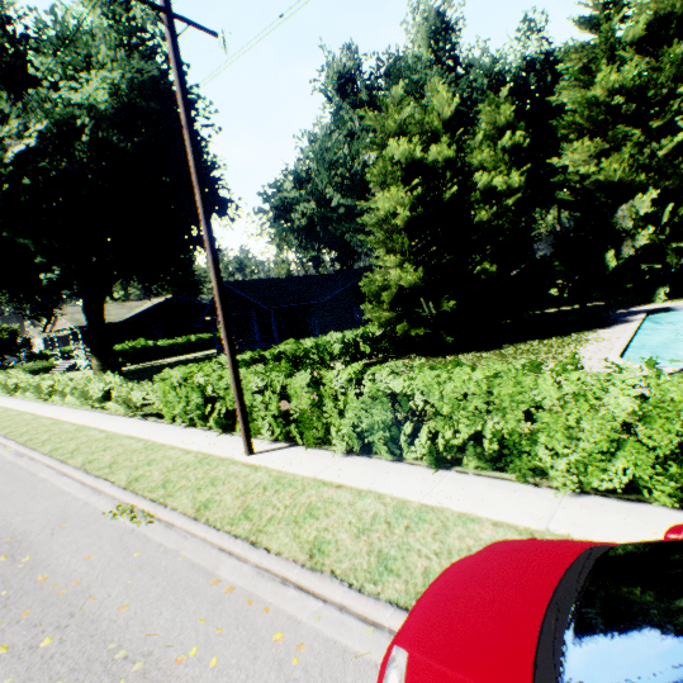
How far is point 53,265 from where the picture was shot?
24.3 m

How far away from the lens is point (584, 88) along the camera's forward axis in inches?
1267

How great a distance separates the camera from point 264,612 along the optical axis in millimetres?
4267

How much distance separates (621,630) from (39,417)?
70.9ft

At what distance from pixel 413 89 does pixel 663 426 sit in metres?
36.7

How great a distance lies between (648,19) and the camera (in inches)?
1177

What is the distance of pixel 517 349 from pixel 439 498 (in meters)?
14.0

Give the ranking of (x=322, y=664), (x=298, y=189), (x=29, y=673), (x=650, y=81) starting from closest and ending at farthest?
1. (x=322, y=664)
2. (x=29, y=673)
3. (x=650, y=81)
4. (x=298, y=189)

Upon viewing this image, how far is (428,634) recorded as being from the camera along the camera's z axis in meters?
2.53

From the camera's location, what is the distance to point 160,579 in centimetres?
515

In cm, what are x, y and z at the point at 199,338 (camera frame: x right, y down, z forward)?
(-1583, -10, 4630)

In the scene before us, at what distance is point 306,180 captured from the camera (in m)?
42.0

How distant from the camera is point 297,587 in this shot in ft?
15.1

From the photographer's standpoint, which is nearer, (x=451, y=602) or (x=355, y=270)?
(x=451, y=602)

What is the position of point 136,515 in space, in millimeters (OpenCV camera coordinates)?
(-3620, 3098, 7138)

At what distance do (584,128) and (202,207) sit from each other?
111 feet

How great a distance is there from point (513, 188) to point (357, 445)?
2780 centimetres

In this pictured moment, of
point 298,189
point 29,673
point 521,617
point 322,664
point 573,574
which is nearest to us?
point 521,617

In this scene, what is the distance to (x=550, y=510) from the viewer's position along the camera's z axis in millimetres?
5161

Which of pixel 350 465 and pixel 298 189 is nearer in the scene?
pixel 350 465

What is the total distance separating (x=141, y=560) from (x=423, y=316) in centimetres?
1555

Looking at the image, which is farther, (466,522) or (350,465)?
(350,465)

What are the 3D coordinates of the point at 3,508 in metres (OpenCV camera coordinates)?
(-6.91, 3.46, 8.37)
